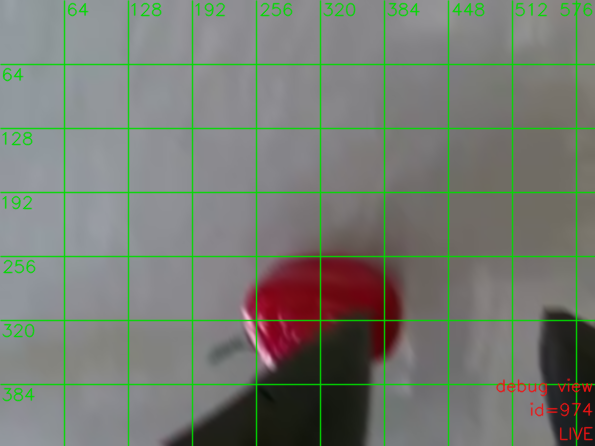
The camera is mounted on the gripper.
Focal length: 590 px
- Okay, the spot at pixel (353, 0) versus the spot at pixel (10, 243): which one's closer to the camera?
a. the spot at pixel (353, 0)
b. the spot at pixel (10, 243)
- a.
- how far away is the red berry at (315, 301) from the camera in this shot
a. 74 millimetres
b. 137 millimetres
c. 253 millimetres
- b.
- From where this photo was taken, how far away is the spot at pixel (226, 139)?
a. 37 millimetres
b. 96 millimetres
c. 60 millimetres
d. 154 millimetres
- d.
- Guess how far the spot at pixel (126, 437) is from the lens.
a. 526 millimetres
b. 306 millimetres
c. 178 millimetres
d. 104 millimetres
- c.
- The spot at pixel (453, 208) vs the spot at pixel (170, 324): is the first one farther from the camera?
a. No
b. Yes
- a.
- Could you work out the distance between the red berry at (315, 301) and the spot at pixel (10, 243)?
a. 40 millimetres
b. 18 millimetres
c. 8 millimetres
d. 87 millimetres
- d.
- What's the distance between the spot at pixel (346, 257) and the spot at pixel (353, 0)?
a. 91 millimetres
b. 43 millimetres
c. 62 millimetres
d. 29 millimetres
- c.
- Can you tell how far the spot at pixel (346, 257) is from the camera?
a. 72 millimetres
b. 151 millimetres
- b.
